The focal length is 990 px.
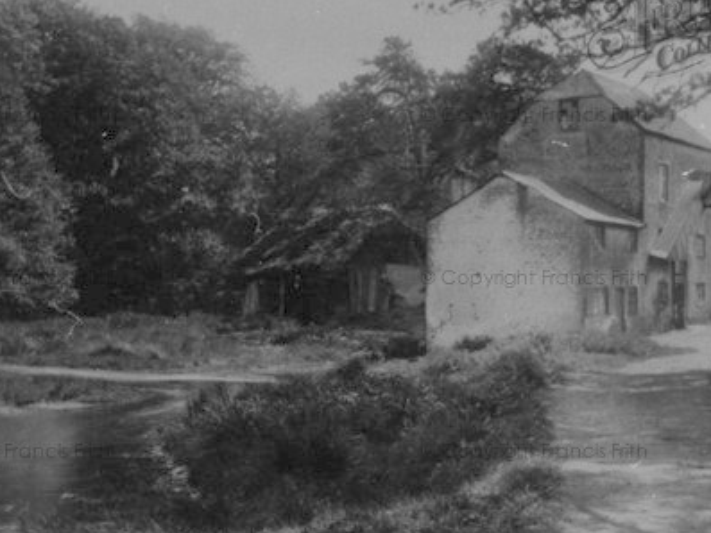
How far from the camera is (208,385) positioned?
77.0 ft

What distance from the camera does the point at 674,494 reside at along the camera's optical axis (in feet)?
30.2

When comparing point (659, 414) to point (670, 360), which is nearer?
point (659, 414)

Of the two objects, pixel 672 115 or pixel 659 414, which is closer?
pixel 659 414

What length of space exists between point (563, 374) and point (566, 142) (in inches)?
601

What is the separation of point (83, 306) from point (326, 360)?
1380 cm

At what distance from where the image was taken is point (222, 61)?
4339 cm

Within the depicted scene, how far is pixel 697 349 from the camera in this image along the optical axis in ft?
84.0

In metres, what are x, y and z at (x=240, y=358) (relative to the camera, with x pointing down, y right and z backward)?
(2.77, -3.44, -29.46)

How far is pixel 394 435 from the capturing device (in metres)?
14.8

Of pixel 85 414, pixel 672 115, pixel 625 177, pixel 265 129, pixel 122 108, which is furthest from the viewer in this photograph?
pixel 265 129

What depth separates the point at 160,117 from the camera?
124ft

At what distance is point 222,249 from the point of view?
1613 inches

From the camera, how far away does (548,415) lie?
13.9 m

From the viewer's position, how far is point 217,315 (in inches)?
1524

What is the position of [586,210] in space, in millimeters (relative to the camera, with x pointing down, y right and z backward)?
(-1599, 6542, -28533)

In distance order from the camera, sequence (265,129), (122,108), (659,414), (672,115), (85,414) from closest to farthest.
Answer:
(659,414) < (672,115) < (85,414) < (122,108) < (265,129)

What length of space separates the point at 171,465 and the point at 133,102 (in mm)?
24511

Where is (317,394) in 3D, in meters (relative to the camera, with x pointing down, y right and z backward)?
(2.27, -0.67, -17.45)

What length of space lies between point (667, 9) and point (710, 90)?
2512 mm

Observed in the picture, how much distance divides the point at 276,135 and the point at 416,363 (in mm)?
23724

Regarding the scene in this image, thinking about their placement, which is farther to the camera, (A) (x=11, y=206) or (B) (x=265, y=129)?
(B) (x=265, y=129)

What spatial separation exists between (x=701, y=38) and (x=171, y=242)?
90.9 feet
